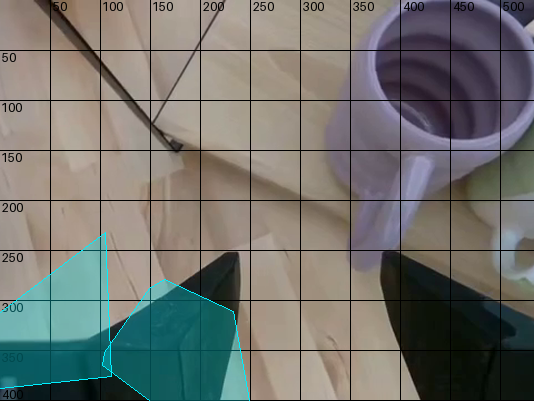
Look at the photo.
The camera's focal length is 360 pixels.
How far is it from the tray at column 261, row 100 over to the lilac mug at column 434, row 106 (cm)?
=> roughly 12.3 centimetres
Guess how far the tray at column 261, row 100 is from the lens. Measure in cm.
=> It's 27.4 centimetres away.
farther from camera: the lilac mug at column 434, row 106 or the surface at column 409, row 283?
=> It would be the lilac mug at column 434, row 106.
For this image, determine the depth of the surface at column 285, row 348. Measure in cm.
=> Approximately 27.4 centimetres.
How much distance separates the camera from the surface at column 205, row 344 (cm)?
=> Close to 7.1 centimetres.
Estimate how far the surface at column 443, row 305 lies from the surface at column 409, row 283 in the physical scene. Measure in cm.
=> 1.4 centimetres or so.
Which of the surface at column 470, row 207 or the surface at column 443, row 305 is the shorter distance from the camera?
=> That's the surface at column 443, row 305.
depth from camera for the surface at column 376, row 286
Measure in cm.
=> Around 28.2 centimetres.
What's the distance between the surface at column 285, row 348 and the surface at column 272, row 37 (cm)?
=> ~24.2 centimetres
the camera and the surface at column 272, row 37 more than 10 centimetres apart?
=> yes
